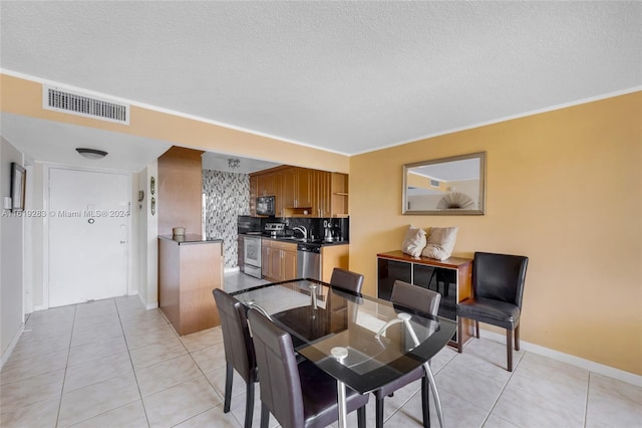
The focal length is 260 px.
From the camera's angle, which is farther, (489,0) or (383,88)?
(383,88)

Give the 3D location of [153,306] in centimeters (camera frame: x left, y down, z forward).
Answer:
(239, 133, 370)

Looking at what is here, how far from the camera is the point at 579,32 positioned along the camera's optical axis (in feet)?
4.89

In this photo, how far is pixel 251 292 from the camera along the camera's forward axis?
235cm

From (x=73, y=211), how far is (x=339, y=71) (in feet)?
14.5

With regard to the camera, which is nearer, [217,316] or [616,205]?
[616,205]

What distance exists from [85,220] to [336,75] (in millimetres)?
4366

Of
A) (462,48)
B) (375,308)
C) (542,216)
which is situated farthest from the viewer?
(542,216)

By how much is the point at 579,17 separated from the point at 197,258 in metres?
3.66

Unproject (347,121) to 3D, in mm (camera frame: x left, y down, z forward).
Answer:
(-298, -1039, 2889)

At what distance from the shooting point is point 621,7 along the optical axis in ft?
4.32

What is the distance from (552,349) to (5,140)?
5630mm

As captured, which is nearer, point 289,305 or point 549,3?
point 549,3

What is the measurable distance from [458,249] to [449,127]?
1.47 metres

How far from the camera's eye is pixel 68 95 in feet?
6.67

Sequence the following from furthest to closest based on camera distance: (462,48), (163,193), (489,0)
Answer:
1. (163,193)
2. (462,48)
3. (489,0)

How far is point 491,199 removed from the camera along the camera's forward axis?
9.46ft

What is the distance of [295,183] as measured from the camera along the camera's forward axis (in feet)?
16.8

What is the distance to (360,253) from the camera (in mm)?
4285

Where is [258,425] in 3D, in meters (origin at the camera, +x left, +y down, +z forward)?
(0.41, 1.39, 1.70)

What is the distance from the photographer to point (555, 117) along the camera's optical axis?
2492 millimetres

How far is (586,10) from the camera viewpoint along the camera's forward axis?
1.33m

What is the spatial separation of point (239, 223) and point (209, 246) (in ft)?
10.6
